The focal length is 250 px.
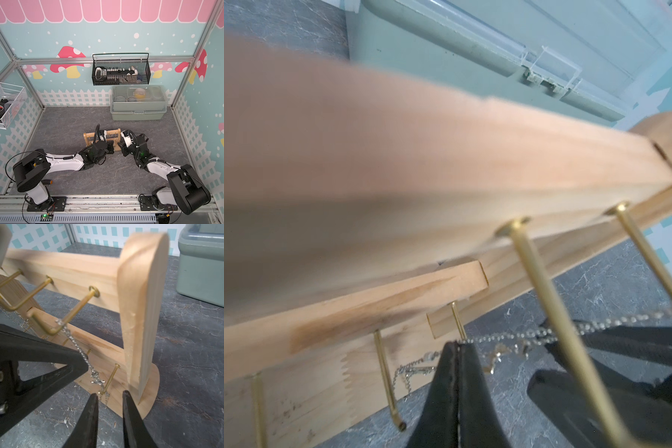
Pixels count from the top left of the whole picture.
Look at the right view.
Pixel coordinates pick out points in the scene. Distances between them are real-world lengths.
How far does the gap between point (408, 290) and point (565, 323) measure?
0.284 feet

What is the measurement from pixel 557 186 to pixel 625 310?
0.40 m

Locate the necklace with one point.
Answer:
(522, 337)

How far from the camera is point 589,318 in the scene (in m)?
0.30

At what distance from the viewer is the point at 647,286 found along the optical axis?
0.40 metres

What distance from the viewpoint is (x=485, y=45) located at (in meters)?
0.24

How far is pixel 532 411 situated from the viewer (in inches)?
8.41

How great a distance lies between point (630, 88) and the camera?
1.217ft

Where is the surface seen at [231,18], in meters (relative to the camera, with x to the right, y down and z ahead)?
(-0.211, -0.188, 0.247)

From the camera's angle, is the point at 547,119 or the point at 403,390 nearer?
the point at 547,119

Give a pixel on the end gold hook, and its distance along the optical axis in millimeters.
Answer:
(659, 268), 57 millimeters

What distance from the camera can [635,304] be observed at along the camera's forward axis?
1.190ft

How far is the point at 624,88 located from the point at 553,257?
40.6 cm

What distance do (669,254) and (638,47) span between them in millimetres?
372

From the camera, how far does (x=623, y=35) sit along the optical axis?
0.30 m

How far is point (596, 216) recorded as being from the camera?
61mm

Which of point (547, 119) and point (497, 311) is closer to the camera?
point (547, 119)

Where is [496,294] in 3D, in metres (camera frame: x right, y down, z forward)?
(0.026, 0.035, 0.132)

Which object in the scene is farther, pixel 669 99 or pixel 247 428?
pixel 669 99
